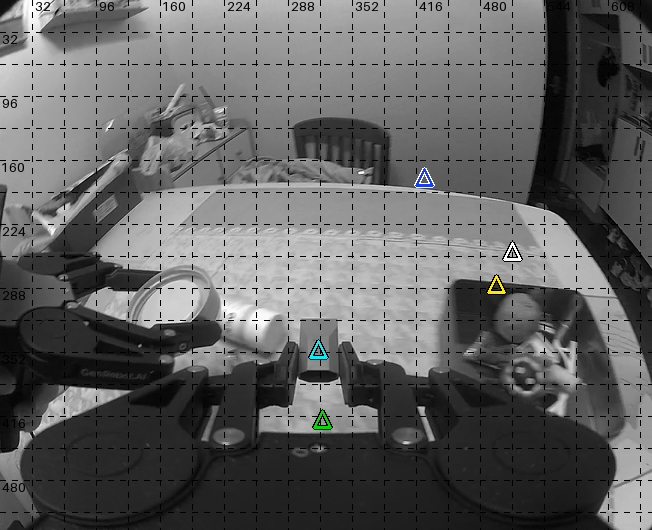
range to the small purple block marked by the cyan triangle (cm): 14
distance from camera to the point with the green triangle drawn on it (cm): 26
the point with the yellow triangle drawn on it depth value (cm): 29
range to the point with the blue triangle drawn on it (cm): 122
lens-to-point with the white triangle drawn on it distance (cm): 42
